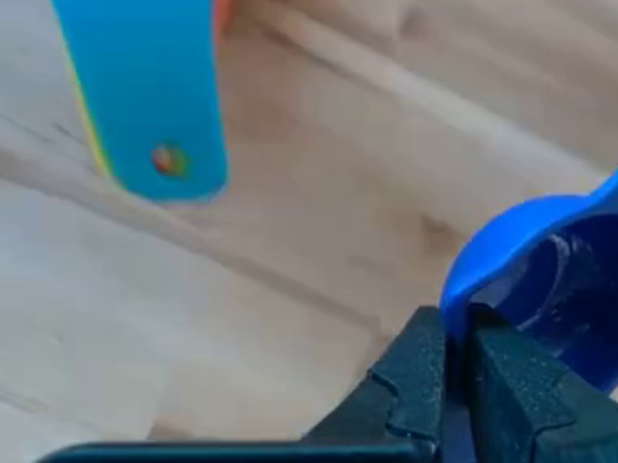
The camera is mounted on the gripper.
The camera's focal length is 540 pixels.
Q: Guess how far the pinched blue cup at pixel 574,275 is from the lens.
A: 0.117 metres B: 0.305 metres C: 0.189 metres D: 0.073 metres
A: A
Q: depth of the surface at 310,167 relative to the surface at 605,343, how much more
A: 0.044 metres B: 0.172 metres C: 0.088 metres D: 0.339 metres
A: C
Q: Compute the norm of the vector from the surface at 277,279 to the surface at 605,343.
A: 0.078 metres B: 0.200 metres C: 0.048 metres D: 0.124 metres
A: D
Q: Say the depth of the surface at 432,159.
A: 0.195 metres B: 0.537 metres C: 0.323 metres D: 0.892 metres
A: A
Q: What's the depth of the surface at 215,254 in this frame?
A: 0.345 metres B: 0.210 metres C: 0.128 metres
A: B
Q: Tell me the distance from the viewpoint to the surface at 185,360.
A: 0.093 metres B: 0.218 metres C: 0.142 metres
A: B
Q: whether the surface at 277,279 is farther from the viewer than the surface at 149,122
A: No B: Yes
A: B
